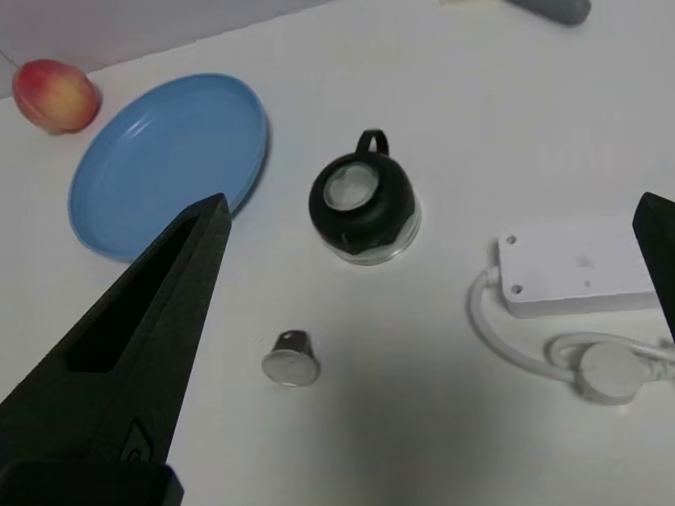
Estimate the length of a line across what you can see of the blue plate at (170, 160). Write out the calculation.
Physical size ≈ 20.3 cm
Opposite edges: (68, 207), (267, 118)
Apparent size = √((267 - 68)² + (207 - 118)²) = 218 px
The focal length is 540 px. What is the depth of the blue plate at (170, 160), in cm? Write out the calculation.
Depth = focal length × physical size / apparent size = 540 × 20.3 / 218 = 50.3 cm
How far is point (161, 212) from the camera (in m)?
0.48
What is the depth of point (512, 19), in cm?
46.9
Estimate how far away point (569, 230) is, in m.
0.32
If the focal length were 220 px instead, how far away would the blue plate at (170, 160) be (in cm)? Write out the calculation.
Depth = focal length × physical size / apparent size = 220 × 20.3 / 218 = 20.5 cm
